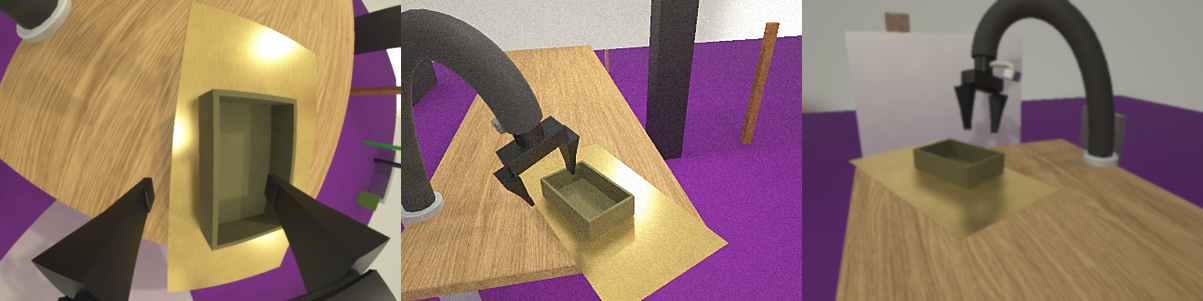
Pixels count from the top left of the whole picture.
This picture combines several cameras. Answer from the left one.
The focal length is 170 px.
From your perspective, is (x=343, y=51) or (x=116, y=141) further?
(x=343, y=51)

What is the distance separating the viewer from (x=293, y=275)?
1.485 metres

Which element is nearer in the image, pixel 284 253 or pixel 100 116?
pixel 100 116

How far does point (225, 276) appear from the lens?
272 millimetres

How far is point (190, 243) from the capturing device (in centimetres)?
23.7

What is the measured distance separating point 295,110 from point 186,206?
0.625 feet

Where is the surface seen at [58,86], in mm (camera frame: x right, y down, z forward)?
(-176, -80, 155)

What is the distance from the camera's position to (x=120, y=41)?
170 millimetres

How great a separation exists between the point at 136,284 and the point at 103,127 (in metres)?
0.559

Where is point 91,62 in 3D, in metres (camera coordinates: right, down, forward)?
(-0.133, -0.106, 0.164)

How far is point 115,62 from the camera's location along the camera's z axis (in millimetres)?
173

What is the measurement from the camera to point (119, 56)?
0.570 feet

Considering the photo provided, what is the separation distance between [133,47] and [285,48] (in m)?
0.241

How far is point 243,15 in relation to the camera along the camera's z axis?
210mm

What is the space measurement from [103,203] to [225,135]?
0.184 metres

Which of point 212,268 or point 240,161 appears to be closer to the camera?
point 240,161

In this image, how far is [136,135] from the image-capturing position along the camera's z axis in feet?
0.641

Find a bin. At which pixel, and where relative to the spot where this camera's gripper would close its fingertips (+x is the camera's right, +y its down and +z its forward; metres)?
[243,162], offset (0.051, -0.013, 0.100)
